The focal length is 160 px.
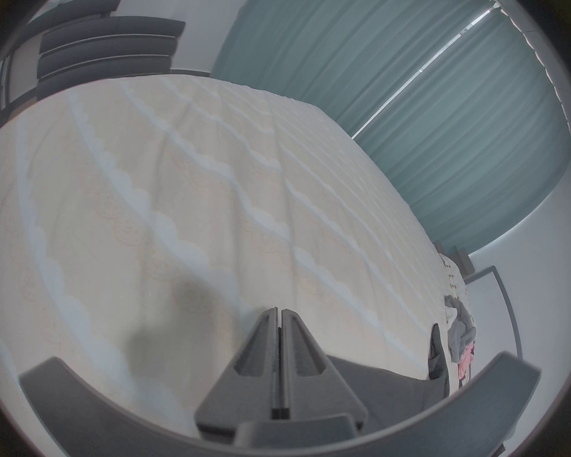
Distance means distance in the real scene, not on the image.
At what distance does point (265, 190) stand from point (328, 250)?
9.4cm

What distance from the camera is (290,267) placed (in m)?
0.134

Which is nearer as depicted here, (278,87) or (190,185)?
(190,185)

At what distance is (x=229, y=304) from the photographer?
3.63 inches

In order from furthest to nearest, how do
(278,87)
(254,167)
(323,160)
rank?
(278,87) → (323,160) → (254,167)

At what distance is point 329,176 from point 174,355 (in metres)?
0.323

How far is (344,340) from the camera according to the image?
0.128 meters

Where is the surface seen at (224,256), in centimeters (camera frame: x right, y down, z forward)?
(-4.2, 1.9, 10.7)

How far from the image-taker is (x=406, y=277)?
0.970 feet

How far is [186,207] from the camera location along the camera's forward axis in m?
0.110

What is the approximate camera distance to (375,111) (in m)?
0.992

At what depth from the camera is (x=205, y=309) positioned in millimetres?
83

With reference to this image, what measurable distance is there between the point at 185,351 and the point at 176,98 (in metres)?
0.298

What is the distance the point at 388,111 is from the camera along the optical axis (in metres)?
0.948

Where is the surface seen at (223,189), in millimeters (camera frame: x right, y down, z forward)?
(-55, -35, 136)

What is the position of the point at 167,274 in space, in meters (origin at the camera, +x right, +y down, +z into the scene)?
(-0.070, 0.027, 0.081)

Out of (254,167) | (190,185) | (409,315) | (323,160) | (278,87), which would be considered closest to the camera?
(190,185)

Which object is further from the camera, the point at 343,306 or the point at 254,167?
the point at 254,167

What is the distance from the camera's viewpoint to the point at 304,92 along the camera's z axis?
3.738 ft

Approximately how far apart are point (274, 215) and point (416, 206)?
5.286 feet

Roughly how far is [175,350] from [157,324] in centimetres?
1.7

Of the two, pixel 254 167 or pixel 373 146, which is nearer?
pixel 254 167

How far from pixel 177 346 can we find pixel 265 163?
7.74 inches
